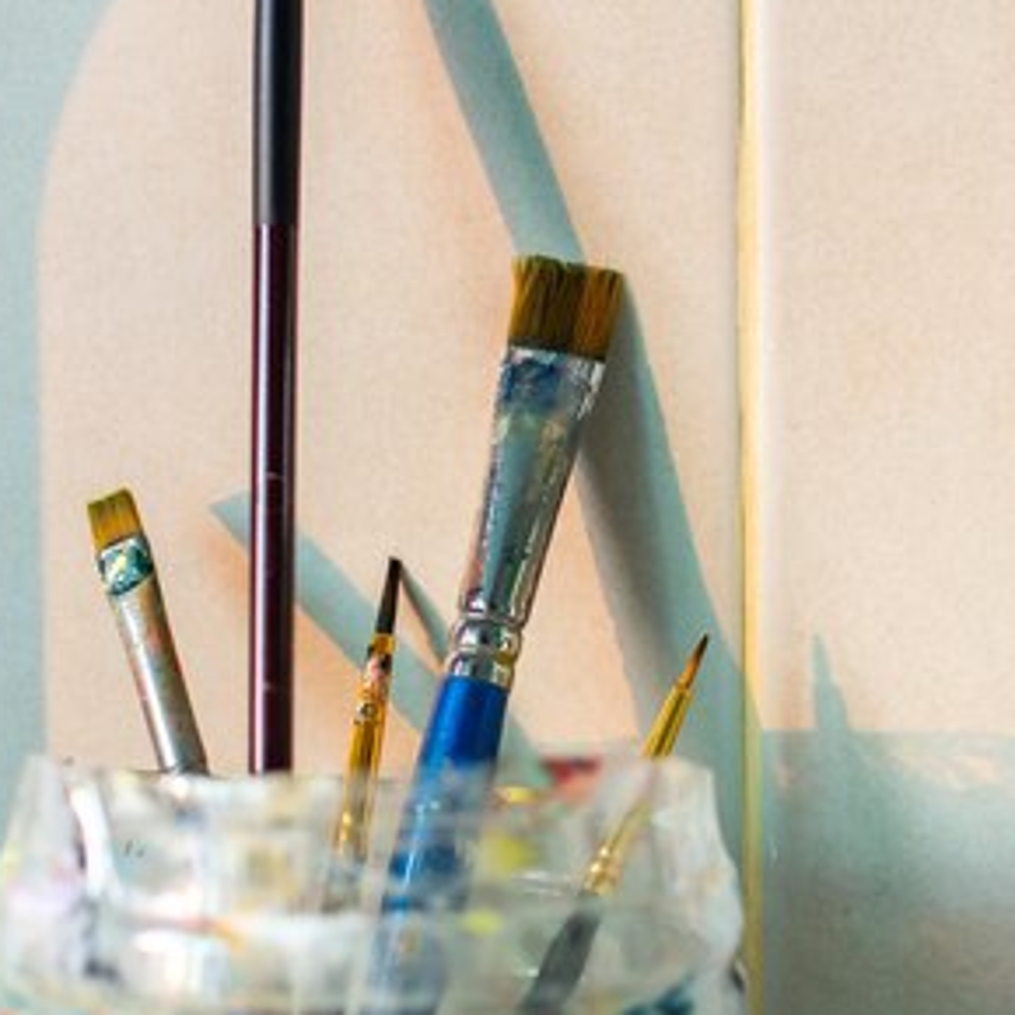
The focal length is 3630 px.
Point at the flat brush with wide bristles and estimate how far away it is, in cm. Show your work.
Location: (505, 561)
Edge pixels: (393, 988), (575, 267)
Size in the image = sqrt((575 - 393)^2 + (988 - 267)^2) = 744 px
Actual size: about 14.1 cm
Distance from the camera = focal length * actual size / size in the image = 3630 * 14.1 / 744 = 68.8 cm
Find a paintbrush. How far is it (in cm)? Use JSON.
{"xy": [281, 218], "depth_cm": 69.6}
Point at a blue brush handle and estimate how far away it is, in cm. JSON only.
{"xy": [435, 848], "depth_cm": 60.7}
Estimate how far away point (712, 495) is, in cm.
72.4
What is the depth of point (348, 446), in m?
0.731
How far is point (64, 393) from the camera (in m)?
0.734
